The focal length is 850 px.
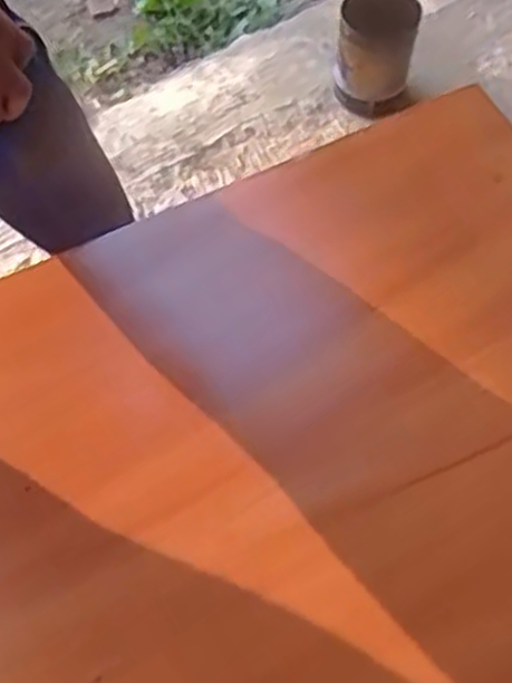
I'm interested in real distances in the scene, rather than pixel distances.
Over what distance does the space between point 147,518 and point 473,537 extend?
0.21 meters

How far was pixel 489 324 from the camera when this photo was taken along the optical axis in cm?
64.2

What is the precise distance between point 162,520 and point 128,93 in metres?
0.82

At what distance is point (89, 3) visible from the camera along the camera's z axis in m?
1.41

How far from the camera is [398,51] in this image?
1055 millimetres

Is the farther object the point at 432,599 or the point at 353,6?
the point at 353,6

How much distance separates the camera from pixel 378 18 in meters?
1.04

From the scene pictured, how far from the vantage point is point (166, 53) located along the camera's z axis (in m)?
1.35

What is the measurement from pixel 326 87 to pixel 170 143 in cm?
23.2

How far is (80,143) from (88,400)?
0.30m

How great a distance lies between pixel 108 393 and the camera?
62.8cm

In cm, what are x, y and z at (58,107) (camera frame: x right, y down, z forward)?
(-18.6, -22.0, 77.7)

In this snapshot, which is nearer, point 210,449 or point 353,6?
point 210,449

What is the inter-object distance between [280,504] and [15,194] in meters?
0.41

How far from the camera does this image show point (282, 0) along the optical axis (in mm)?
1380

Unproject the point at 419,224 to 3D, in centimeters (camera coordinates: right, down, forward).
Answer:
(13.4, -9.6, 69.8)

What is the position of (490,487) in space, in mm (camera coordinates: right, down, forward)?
(157, 96, 594)

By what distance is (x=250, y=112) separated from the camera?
1.15m

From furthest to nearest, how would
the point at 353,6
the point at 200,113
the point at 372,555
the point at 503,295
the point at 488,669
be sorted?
the point at 200,113 > the point at 353,6 > the point at 503,295 > the point at 372,555 > the point at 488,669

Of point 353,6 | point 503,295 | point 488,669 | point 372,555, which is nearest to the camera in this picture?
point 488,669

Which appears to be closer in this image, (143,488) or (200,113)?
(143,488)

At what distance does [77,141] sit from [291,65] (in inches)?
19.77

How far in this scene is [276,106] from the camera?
1162mm
